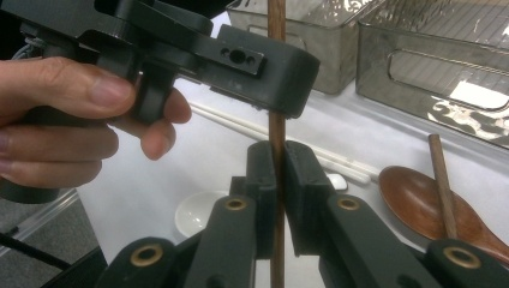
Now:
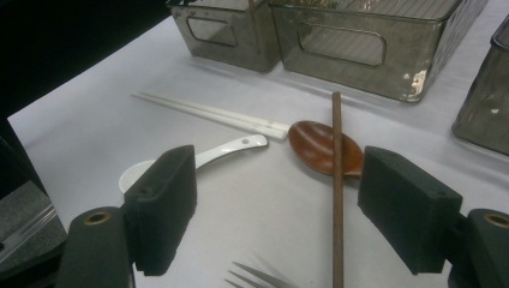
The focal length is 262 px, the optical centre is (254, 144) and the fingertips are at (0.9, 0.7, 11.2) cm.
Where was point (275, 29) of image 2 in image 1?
[358, 50]
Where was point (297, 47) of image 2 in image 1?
[382, 73]
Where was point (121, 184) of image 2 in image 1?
[178, 219]
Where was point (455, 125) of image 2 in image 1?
out of view
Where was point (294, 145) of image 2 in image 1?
[387, 195]
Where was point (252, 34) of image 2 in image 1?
[330, 53]
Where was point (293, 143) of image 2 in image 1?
[386, 192]
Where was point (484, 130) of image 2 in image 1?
out of view
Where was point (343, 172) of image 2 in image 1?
[463, 242]
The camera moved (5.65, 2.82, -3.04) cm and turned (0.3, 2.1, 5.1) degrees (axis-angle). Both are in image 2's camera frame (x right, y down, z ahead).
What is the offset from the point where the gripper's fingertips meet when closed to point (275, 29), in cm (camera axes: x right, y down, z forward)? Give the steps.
In image 1: (358, 50)
Lens distortion: small
Corrected for the turn = (358, 50) rotated by (-0.3, -2.1, -5.1) degrees = (338, 44)
Parallax in x = 338 - 275 = 63 px
Pixels from centre = 338 - 254 = 84 px
Depth = (focal length · move right - pixels from centre · move ahead) / parallax = (262 · 5.65 - 84 · (-3.04)) / 63 = (1480.3 - (-255.36)) / 63 = 1735.66 / 63 = 27.6 cm
Right of the camera = (x - centre x) · depth / focal length = (275 - 254) · 27.6 / 262 = 2.2 cm
Down from the camera = (y - centre y) · depth / focal length = (29 - 144) · 27.6 / 262 = -12.1 cm
Offset = (right, down, depth) - fingertips = (2.2, -12.1, 27.6) - (0.9, 0.7, 11.2) = (1.3, -12.8, 16.4) cm
Between the fingers? no
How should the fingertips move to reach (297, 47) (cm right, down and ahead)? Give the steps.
In image 1: (382, 73)
Lens distortion: small
Corrected for the turn = (382, 73) rotated by (-0.3, -2.1, -5.1) degrees = (364, 65)
Parallax in x = 364 - 297 = 67 px
Pixels from centre = 364 - 254 = 110 px
Depth = (focal length · move right - pixels from centre · move ahead) / parallax = (262 · 5.65 - 110 · (-3.04)) / 67 = (1480.3 - (-334.4)) / 67 = 1814.7 / 67 = 27.1 cm
Right of the camera = (x - centre x) · depth / focal length = (297 - 254) · 27.1 / 262 = 4.4 cm
Down from the camera = (y - centre y) · depth / focal length = (47 - 144) · 27.1 / 262 = -10.0 cm
Offset = (right, down, depth) - fingertips = (4.4, -10.0, 27.1) - (0.9, 0.7, 11.2) = (3.5, -10.7, 15.9) cm
Between the fingers? no
